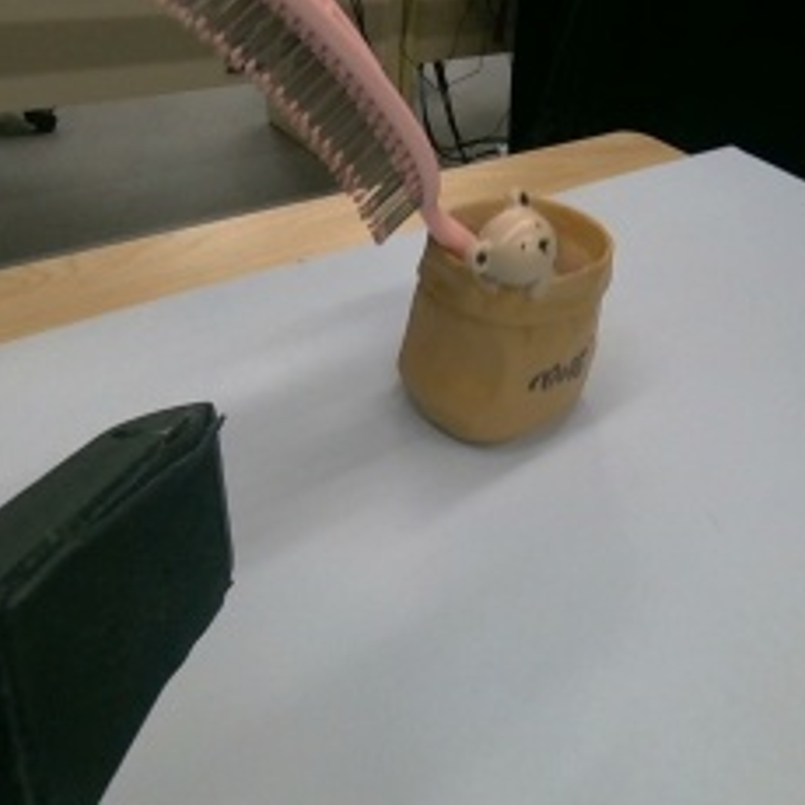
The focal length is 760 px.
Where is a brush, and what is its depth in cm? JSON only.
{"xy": [257, 8], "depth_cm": 19.6}
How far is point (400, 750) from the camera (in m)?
0.22
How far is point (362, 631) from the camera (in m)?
0.24
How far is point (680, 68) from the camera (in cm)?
143.7
